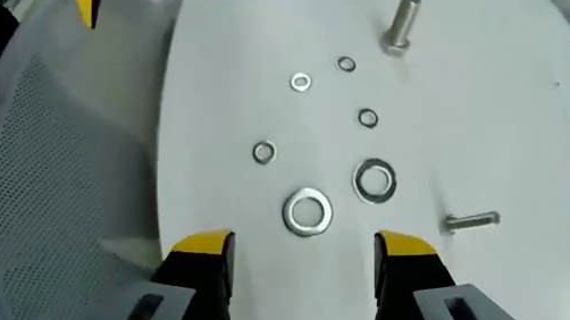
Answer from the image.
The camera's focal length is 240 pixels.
Operator: Before I pick it up, is the washer at (311, 193) wider than 2 cm?
[A] Yes
[B] No
Robot: A
Operator: Depth of the washer at (311, 193) from the viewer?
[A] 17.2 cm
[B] 8.5 cm
Robot: A
